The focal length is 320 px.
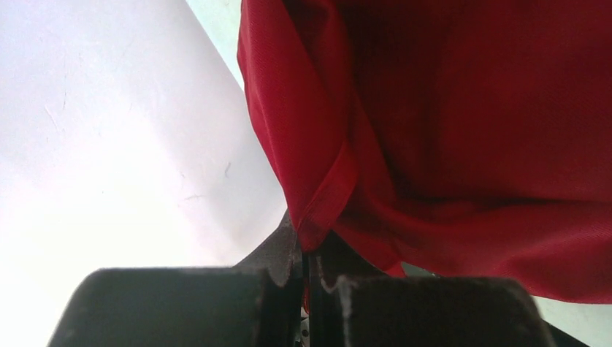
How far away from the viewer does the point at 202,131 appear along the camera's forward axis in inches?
27.24

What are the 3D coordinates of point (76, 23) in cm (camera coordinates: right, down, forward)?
(-43.6, -28.4, 59.6)

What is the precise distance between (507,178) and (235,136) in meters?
0.647

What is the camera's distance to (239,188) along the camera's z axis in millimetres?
734

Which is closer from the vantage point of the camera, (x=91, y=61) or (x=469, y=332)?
(x=469, y=332)

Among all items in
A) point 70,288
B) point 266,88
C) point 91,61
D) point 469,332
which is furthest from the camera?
point 70,288

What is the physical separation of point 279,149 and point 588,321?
17.4 cm

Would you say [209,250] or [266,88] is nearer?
[266,88]

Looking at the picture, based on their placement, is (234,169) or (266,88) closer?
(266,88)

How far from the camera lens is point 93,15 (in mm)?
602

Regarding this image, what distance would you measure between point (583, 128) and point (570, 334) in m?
0.143

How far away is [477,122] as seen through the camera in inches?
4.59

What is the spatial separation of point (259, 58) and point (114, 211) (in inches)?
27.06

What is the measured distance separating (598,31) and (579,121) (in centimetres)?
2.6

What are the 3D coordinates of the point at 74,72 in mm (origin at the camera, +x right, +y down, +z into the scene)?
(-447, -195, 606)

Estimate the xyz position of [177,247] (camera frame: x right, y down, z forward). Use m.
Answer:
(-0.289, 0.166, 0.710)

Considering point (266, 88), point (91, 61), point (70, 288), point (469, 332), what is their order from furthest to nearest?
point (70, 288)
point (91, 61)
point (266, 88)
point (469, 332)

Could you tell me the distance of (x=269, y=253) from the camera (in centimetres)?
8.7

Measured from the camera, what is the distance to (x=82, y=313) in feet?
0.102

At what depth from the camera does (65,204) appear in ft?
2.072

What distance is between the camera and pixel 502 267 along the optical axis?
5.30 inches

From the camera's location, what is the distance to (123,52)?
626mm
